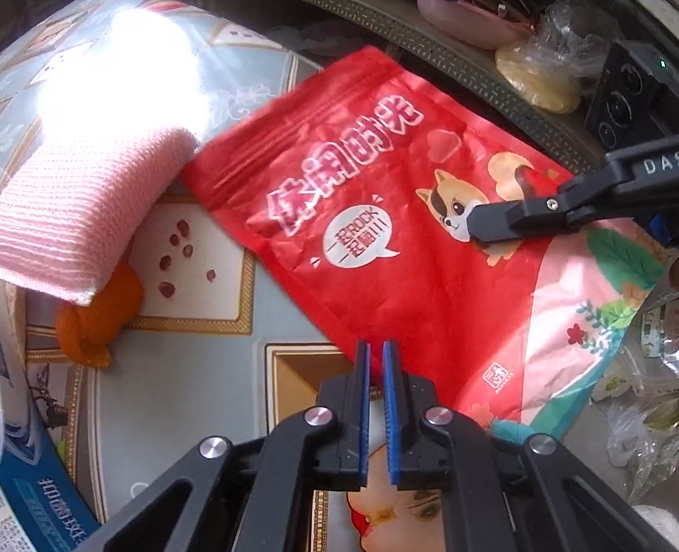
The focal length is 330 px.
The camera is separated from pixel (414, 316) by 0.127 metres.
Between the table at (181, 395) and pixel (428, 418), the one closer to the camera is pixel (428, 418).
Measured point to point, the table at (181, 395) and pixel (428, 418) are 0.090 metres apart.
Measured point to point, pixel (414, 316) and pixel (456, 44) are 0.630 metres apart.
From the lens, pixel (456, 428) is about 0.068 metres away.
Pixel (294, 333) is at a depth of 0.129 metres.
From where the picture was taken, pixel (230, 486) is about 0.059 metres away.
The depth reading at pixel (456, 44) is 0.502 metres.
